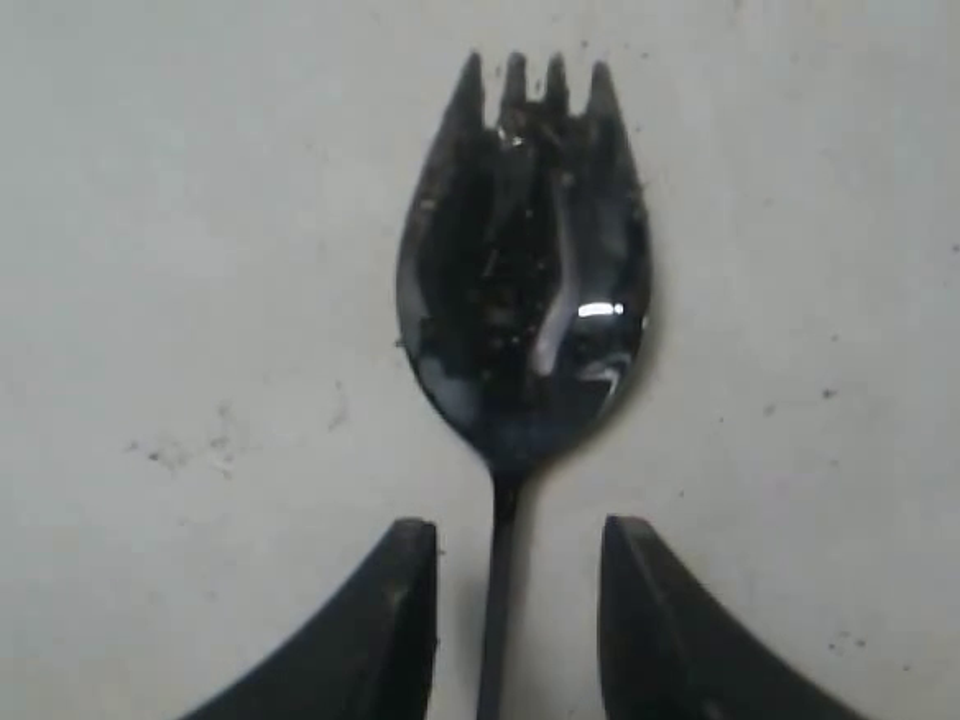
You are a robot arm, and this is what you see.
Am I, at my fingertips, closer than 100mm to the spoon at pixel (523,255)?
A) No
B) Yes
B

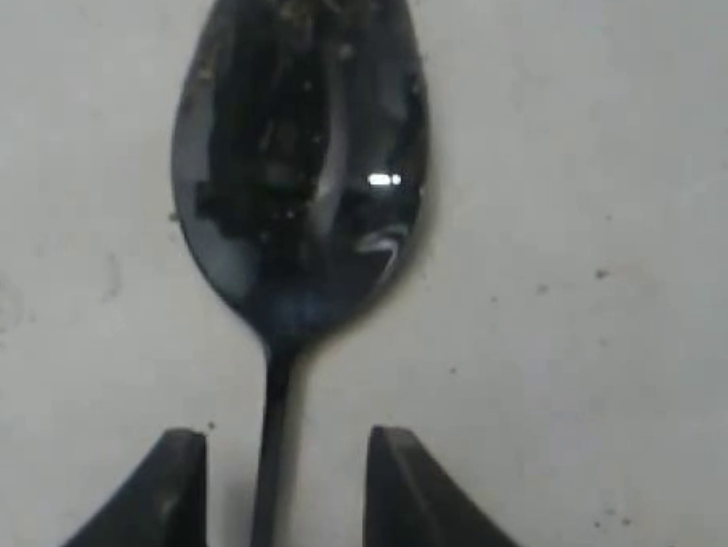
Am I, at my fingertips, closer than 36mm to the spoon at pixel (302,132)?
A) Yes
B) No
B

